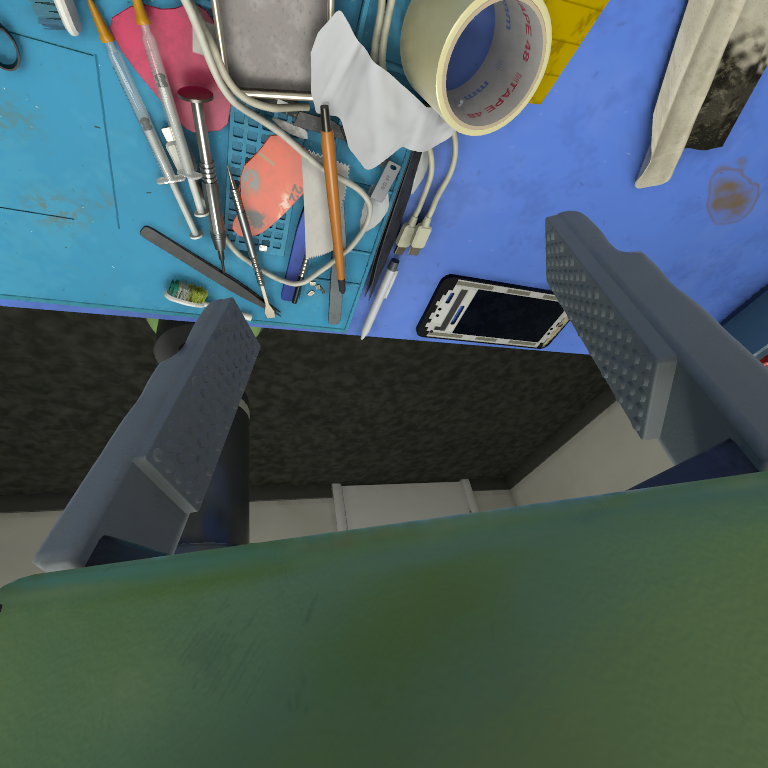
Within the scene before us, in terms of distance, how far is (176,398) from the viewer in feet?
0.35

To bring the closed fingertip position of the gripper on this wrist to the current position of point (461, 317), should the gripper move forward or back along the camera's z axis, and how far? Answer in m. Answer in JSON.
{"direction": "forward", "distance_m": 0.274}

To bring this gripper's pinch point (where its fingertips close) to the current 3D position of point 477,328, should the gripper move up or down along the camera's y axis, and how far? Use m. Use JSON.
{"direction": "up", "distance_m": 0.024}

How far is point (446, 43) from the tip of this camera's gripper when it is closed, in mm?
136

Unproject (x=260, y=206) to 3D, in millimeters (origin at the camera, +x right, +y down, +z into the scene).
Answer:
(-84, -121, 290)

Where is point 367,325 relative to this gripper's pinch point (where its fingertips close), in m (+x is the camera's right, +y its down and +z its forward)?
(-0.016, -0.022, 0.253)

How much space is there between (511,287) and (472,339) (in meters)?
0.07

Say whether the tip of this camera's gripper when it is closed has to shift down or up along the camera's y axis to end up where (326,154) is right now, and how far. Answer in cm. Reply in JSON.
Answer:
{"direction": "up", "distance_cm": 10.5}

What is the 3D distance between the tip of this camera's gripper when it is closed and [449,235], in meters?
0.23

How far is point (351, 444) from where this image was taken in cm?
210.6

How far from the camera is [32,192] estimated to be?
0.852ft

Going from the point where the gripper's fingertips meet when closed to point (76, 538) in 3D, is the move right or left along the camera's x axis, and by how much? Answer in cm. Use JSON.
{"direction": "left", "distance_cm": 5.7}

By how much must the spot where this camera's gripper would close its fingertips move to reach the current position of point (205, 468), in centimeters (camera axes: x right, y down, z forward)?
(-4.8, 5.4, -3.1)

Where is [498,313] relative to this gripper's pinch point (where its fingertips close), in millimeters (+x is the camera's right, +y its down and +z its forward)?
(112, -38, 279)

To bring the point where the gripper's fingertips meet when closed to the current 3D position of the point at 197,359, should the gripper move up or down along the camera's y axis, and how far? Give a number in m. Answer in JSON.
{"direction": "down", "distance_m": 0.025}

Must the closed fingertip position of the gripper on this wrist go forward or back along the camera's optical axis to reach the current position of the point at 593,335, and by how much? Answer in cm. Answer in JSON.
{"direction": "back", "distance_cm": 3.9}

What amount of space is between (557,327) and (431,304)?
0.509ft

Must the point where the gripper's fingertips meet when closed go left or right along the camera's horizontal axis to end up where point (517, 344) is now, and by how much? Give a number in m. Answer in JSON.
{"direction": "right", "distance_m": 0.145}

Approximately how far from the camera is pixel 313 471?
2254 mm

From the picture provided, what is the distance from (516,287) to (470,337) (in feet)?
0.23
